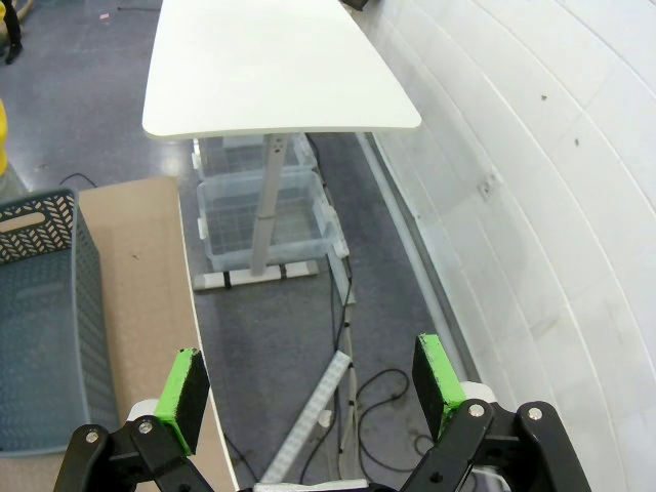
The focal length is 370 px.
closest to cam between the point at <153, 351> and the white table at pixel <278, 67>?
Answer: the point at <153, 351>
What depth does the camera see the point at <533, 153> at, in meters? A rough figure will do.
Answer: about 1.00 meters
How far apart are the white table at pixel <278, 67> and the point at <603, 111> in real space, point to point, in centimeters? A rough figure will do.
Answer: about 84 centimeters
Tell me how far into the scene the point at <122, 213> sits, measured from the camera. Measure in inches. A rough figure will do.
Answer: about 20 inches
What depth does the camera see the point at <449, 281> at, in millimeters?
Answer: about 1524 millimeters
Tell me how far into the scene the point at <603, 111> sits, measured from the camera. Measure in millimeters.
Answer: about 729 millimeters
